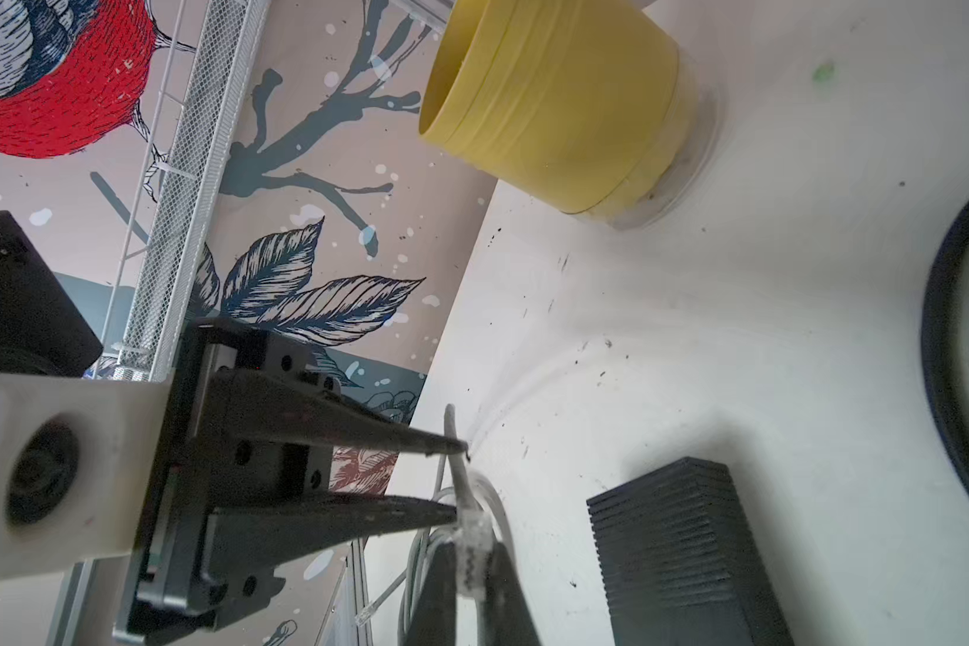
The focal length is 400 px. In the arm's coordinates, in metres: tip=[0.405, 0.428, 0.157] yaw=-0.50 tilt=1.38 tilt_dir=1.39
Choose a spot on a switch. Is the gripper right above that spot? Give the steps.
Switch: pixel (691, 569)
Where the gripper would land: (753, 608)
Error right in the picture ≈ -0.016 m
Error up in the picture ≈ 0.014 m
Picture right, in the arm's axes = (cos(yaw), sin(yaw)) = (cos(-0.50), sin(-0.50)) = (0.878, -0.479)
Picture up, in the arm's axes = (-sin(yaw), cos(yaw)) = (0.479, 0.878)
Move = error right × picture right + error up × picture up = -0.016 × (0.878, -0.479) + 0.014 × (0.479, 0.878) = (-0.007, 0.020) m
Target = tip + move = (0.405, 0.428) + (-0.007, 0.020) = (0.398, 0.448) m
Distance to move = √((-0.007)² + 0.020²) = 0.021 m
Lined up (within 0.02 m)? 0.021 ≥ 0.02, so no
